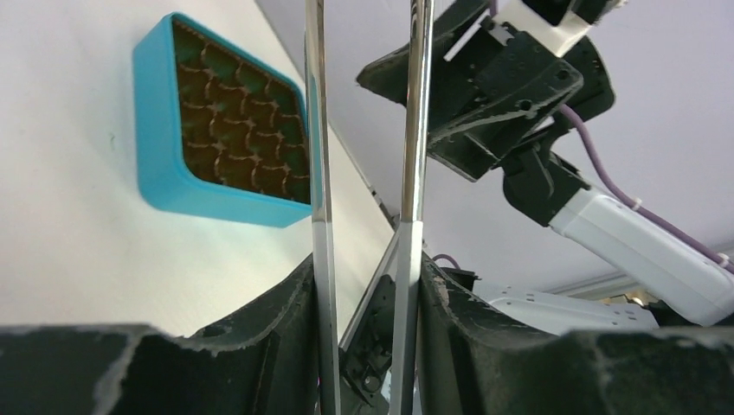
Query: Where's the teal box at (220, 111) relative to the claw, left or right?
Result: Left
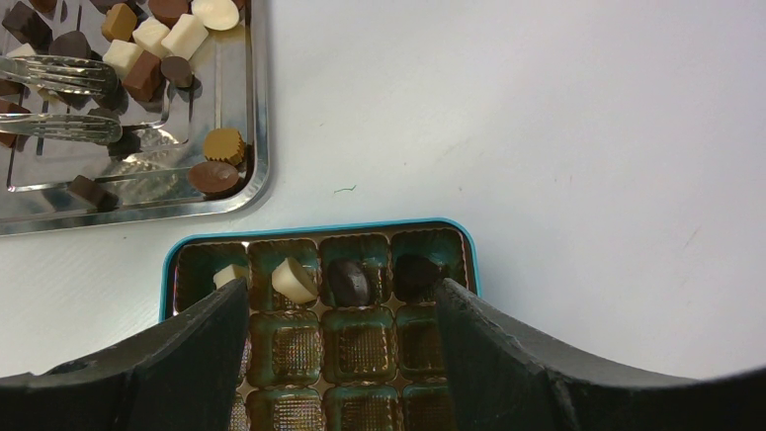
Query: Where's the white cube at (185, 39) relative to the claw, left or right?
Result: Left
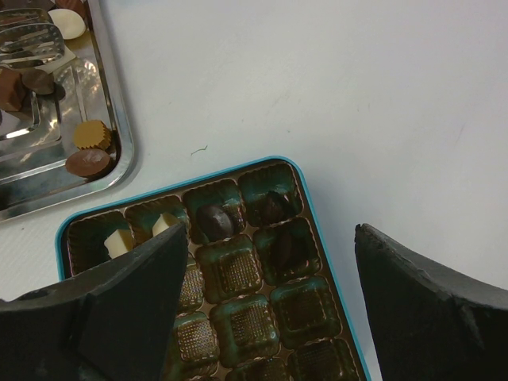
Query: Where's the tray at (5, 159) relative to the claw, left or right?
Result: Left
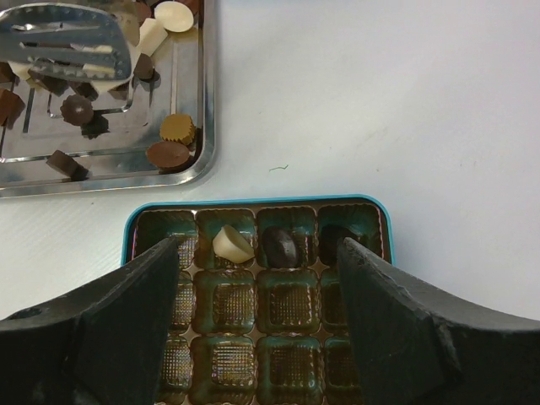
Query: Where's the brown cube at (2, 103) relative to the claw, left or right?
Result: Left
